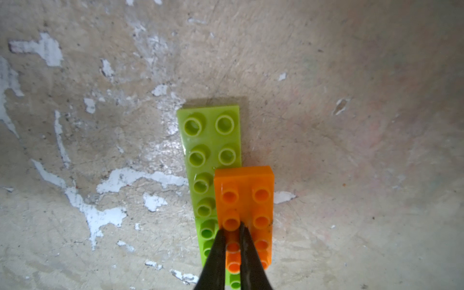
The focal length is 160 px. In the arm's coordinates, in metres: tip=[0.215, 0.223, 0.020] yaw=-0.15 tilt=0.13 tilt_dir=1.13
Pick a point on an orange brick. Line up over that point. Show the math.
Orange brick: at (245, 201)
Going straight down, the gripper lands at: (232, 237)
Error right in the image ≈ 0.006 m
Error up in the image ≈ 0.024 m
Image right, in the arm's axes = (cos(yaw), sin(yaw)) = (cos(-0.15), sin(-0.15)) = (0.989, -0.149)
Image up, in the arm's axes = (-sin(yaw), cos(yaw)) = (0.149, 0.989)
Move = error right × image right + error up × image up = 0.006 × (0.989, -0.149) + 0.024 × (0.149, 0.989) = (0.010, 0.023) m
Goal = tip + move = (0.215, 0.223) + (0.010, 0.023) = (0.225, 0.246) m
Length of the move = √(0.010² + 0.023²) = 0.025 m
Lined up to begin with (within 0.02 m)? 0.025 ≥ 0.02, so no
